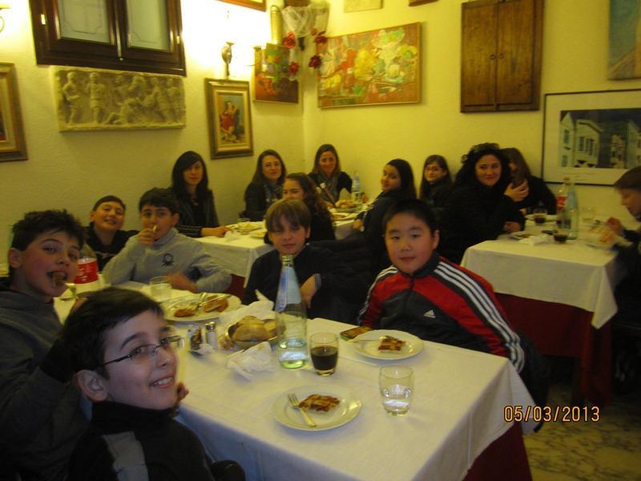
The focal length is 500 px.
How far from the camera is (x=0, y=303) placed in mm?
1591

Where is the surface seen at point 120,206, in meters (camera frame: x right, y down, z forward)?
(-1.51, -0.26, 3.74)

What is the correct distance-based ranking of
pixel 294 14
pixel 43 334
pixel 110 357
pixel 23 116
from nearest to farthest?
1. pixel 110 357
2. pixel 43 334
3. pixel 23 116
4. pixel 294 14

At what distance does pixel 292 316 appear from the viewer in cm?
173

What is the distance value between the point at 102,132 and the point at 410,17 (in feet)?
11.7

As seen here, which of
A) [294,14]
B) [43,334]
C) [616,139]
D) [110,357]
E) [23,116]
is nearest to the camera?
[110,357]

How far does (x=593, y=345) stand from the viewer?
2824 mm

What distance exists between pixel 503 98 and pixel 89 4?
3.96 m

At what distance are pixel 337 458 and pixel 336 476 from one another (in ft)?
0.15

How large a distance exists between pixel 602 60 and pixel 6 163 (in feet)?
17.0

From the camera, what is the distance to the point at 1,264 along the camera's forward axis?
140 inches

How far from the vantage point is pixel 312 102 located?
665 centimetres

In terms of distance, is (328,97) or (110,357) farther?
(328,97)

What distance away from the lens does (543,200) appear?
494 cm

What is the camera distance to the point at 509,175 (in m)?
3.88

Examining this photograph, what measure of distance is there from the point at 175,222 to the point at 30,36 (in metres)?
2.08

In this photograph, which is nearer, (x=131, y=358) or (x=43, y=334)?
(x=131, y=358)

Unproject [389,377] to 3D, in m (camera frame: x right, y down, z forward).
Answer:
(0.19, 0.38, 1.38)

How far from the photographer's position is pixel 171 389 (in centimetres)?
120

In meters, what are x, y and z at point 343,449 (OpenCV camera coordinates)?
(0.05, 0.50, 1.19)

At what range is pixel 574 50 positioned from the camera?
4723 mm

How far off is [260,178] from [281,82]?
1.46 m

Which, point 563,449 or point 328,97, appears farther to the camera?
point 328,97
